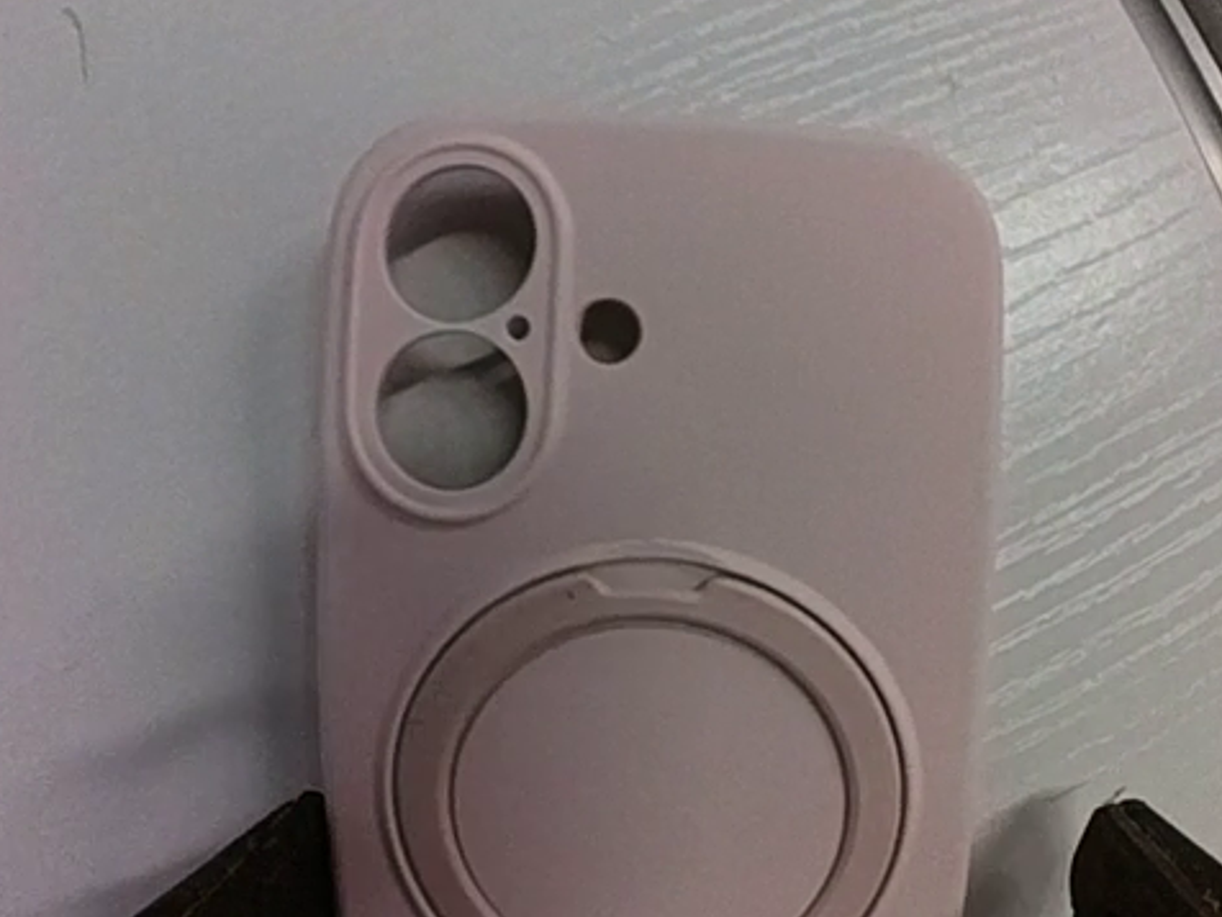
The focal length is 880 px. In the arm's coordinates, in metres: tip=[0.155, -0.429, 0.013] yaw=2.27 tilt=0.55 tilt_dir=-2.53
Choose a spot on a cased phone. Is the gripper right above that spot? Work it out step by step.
Cased phone: pixel (658, 432)
Where the gripper would land: (714, 871)
Gap right in the picture ≈ -0.006 m
Gap up in the picture ≈ 0.051 m
Picture right, in the arm's axes = (cos(yaw), sin(yaw)) = (cos(2.27), sin(2.27)) = (-0.644, 0.765)
Picture up, in the arm's axes = (-sin(yaw), cos(yaw)) = (-0.765, -0.644)
Move = gap right × picture right + gap up × picture up = -0.006 × (-0.644, 0.765) + 0.051 × (-0.765, -0.644) = (-0.035, -0.037) m
Target = tip + move = (0.155, -0.429) + (-0.035, -0.037) = (0.120, -0.466) m
Distance to move = √((-0.035)² + (-0.037)²) = 0.051 m
Lined up (within 0.02 m)? 0.051 ≥ 0.02, so no
